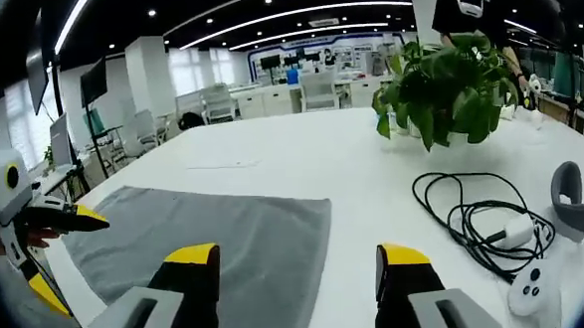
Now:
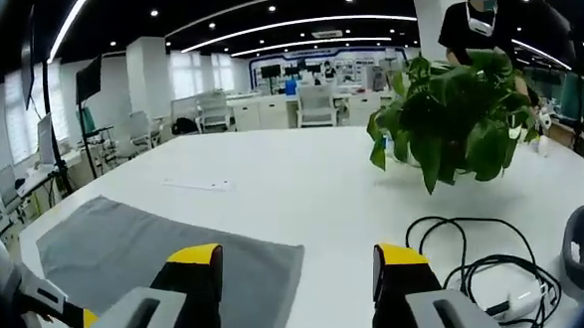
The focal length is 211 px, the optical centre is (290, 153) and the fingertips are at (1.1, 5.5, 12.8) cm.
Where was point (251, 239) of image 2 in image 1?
[282, 199]
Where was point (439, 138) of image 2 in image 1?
[431, 105]
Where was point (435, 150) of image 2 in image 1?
[428, 114]
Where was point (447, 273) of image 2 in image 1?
[448, 211]
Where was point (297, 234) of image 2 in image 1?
[322, 192]
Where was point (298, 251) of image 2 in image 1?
[325, 204]
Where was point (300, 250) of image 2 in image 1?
[328, 204]
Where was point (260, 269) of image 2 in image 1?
[294, 221]
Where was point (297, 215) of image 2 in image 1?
[319, 178]
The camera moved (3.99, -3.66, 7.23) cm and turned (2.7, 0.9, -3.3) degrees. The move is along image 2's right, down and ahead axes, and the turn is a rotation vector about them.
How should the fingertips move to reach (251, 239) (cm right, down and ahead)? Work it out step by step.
Same point in image 1: (282, 199)
Lens distortion: too large to triangulate
Estimated depth ≈ 33.1 cm
Right of the camera ≈ -6.7 cm
Down from the camera ≈ 14.6 cm
Offset = (right, down, depth) - fingertips = (-6.7, 14.6, 33.1) - (1.1, 5.5, 12.8) = (-7.8, 9.1, 20.3) cm
Between the fingers? no
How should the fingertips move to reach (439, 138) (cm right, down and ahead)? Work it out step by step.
Same point in image 1: (431, 105)
Lens distortion: too large to triangulate
Estimated depth ≈ 26.5 cm
Right of the camera ≈ 22.8 cm
Down from the camera ≈ -2.2 cm
Offset = (right, down, depth) - fingertips = (22.8, -2.2, 26.5) - (1.1, 5.5, 12.8) = (21.7, -7.7, 13.7) cm
Between the fingers? no
